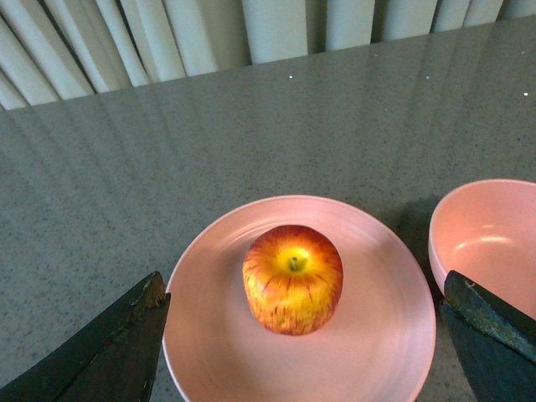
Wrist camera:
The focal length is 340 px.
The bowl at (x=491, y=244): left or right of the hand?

Right, that's it.

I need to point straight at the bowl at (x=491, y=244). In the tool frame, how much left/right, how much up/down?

Shift 0.180 metres right and 0.098 metres down.

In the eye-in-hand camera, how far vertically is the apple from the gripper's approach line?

Offset is 0.072 metres down.

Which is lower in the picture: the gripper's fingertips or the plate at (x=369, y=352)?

In the picture, the plate at (x=369, y=352) appears lower than the gripper's fingertips.

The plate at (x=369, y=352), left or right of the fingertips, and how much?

0.063 metres right, more or less.

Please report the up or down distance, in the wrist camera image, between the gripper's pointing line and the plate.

Approximately 0.137 metres down.

